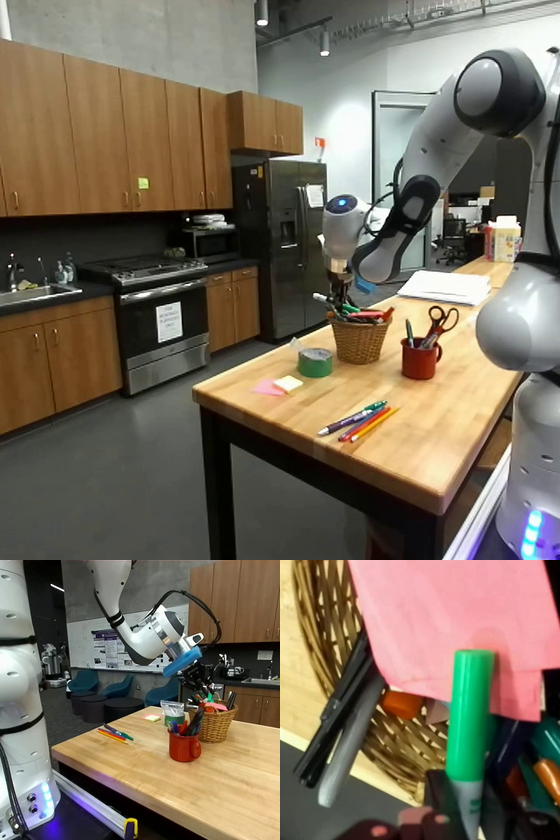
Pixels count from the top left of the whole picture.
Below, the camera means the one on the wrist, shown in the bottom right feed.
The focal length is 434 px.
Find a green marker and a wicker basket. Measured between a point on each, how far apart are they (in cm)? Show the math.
Green marker: at (470, 711), depth ≈ 14.2 cm
Wicker basket: at (320, 622), depth ≈ 20.5 cm
Difference across the image ≈ 7.6 cm
Depth difference = 20.5 − 14.2 = 6.3 cm
Distance = √(difference across the image² + depth difference²) = √(7.6² + 6.3²) = 9.9 cm
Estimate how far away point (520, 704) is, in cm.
14.2
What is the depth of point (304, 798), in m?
2.328
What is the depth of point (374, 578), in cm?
16.1
